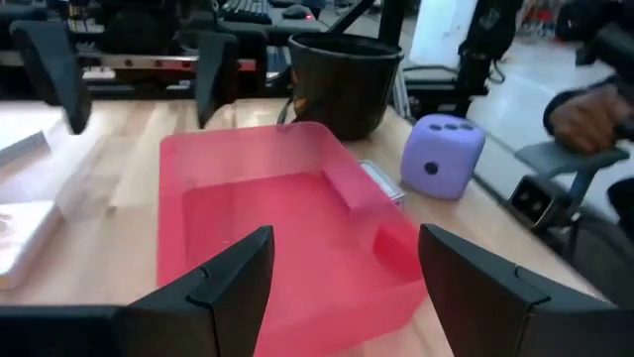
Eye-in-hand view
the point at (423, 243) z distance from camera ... 0.104 m
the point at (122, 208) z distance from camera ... 0.342 m
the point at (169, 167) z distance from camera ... 0.326 m
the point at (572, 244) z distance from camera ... 0.339 m
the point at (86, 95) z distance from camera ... 0.207 m
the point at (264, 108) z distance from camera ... 0.600 m
